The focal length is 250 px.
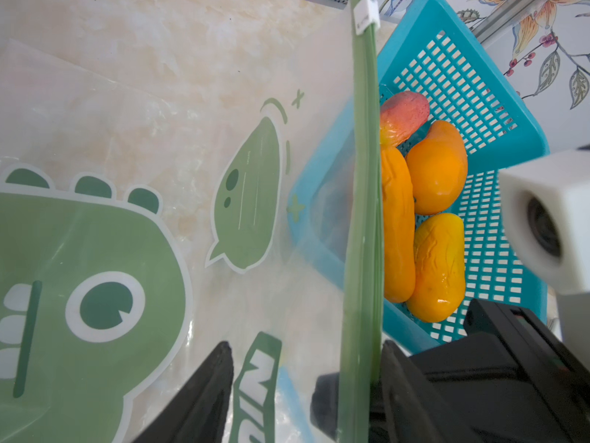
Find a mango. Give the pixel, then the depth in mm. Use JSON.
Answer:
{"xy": [435, 165], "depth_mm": 277}

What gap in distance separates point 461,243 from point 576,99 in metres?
0.481

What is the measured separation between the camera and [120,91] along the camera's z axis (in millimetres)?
214

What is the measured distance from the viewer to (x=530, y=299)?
0.240 m

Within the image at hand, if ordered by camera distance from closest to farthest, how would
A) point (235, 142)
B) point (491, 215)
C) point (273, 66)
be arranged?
1. point (235, 142)
2. point (273, 66)
3. point (491, 215)

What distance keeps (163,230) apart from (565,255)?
0.226 metres

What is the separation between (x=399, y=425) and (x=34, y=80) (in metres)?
0.294

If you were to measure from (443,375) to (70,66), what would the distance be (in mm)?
310

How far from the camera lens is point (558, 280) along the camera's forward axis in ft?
0.197

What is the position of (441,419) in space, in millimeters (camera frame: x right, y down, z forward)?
(32, 40, 53)

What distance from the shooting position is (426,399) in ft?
0.193

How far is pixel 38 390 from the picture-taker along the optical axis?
0.160 m

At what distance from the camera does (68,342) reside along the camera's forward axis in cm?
17.0

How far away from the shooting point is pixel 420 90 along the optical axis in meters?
0.348

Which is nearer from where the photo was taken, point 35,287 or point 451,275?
point 35,287

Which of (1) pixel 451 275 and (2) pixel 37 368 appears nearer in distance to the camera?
(2) pixel 37 368

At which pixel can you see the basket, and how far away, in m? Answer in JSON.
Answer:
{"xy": [455, 69], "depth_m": 0.313}

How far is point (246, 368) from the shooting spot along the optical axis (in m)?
0.203

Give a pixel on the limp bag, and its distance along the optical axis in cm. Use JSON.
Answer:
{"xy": [72, 250], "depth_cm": 18.0}

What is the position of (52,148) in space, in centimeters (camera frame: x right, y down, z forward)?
(-17.5, -5.0, 18.8)
